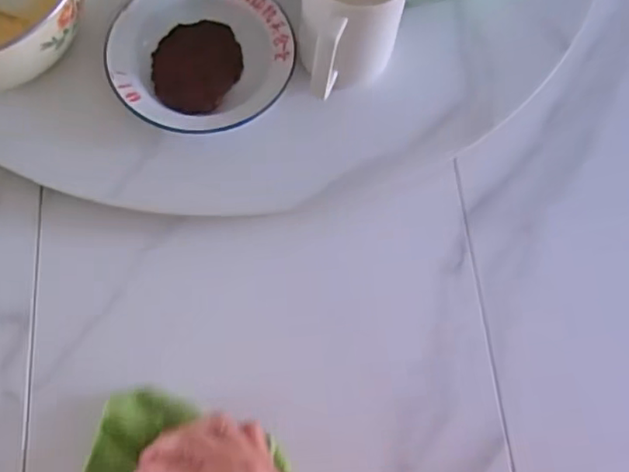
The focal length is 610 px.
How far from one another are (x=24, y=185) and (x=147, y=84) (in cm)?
13.5

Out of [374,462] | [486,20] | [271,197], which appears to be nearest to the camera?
[374,462]

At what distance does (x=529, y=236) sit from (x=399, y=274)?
0.398 ft

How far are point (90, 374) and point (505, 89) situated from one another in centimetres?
41.8

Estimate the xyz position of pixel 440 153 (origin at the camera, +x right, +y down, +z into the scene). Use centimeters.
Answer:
(10.5, -6.9, 51.8)

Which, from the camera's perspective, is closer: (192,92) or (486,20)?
(192,92)

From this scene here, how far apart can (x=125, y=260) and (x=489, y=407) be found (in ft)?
1.02

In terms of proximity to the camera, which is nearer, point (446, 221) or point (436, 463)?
point (436, 463)

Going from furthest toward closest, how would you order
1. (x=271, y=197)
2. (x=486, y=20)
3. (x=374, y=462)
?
(x=486, y=20) → (x=271, y=197) → (x=374, y=462)

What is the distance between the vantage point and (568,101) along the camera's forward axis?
57.3cm

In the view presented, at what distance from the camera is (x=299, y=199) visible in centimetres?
51.2

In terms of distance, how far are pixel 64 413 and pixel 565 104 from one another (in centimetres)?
50.3

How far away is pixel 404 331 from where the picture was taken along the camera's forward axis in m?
0.49

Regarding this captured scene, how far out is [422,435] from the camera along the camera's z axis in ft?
1.54

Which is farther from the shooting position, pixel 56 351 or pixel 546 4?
pixel 546 4

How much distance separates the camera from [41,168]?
0.50 meters

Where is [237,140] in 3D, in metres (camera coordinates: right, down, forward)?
(-0.064, -0.079, 0.499)

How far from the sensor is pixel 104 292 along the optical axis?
48.2cm

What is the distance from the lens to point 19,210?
49.8cm

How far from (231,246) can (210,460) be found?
0.585 feet

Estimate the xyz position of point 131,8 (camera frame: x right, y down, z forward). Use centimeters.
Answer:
(-15.7, -19.5, 51.4)

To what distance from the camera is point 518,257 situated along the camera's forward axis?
0.52m

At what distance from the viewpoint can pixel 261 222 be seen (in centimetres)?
51.5
